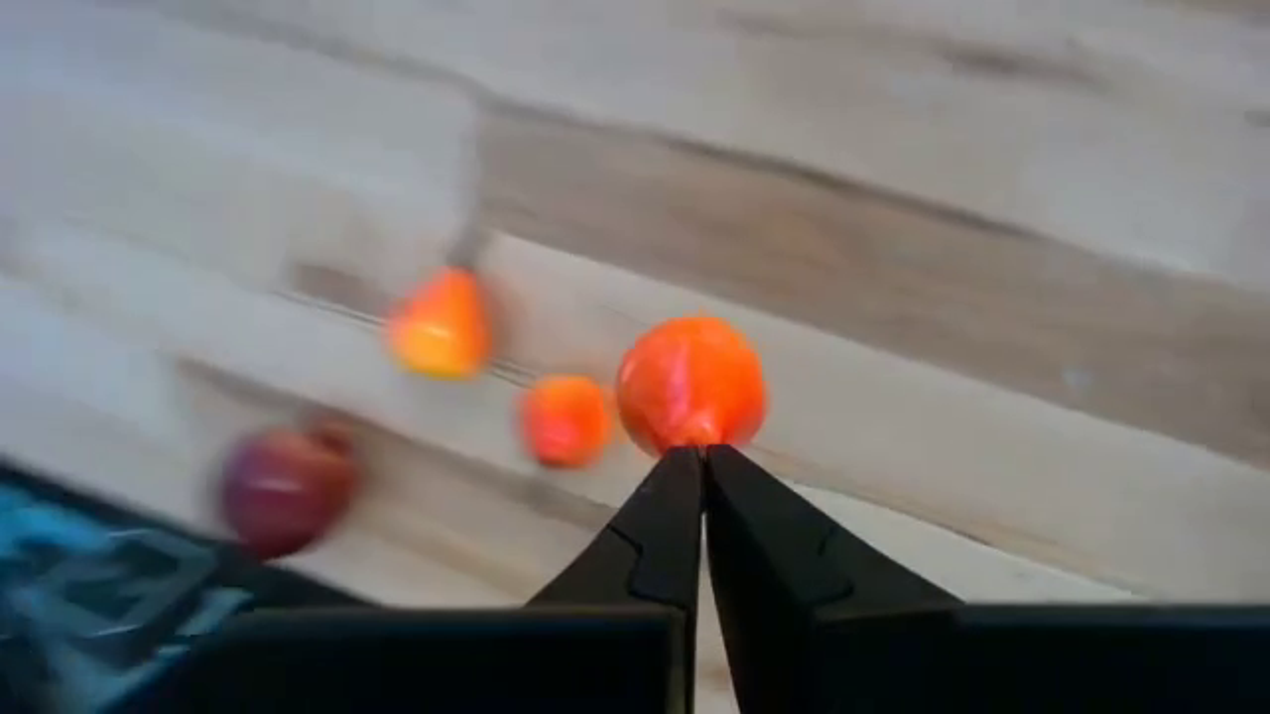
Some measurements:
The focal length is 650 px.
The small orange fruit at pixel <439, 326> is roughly 3 cm across.
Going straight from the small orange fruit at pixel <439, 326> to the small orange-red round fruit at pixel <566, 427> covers 5 cm.
